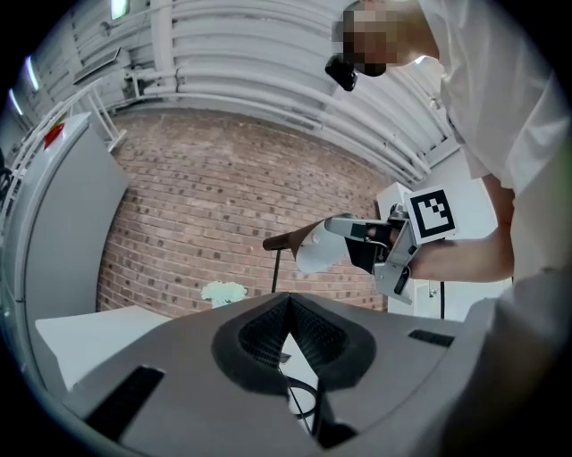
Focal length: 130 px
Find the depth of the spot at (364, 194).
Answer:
1.303 meters
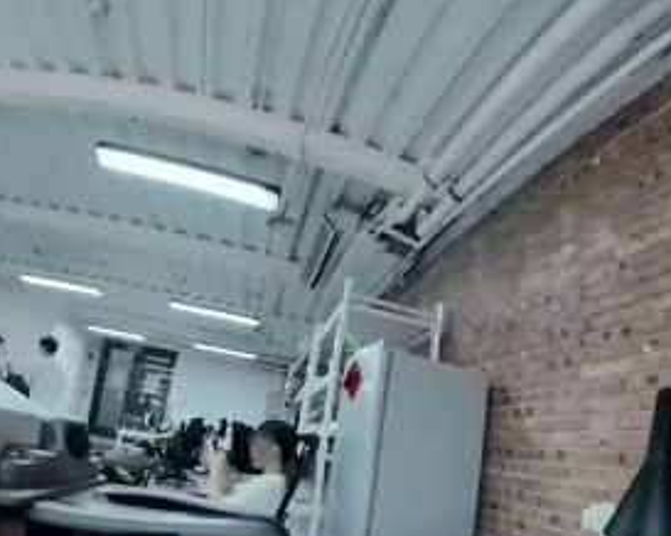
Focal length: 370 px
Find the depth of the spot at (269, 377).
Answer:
5.688 meters
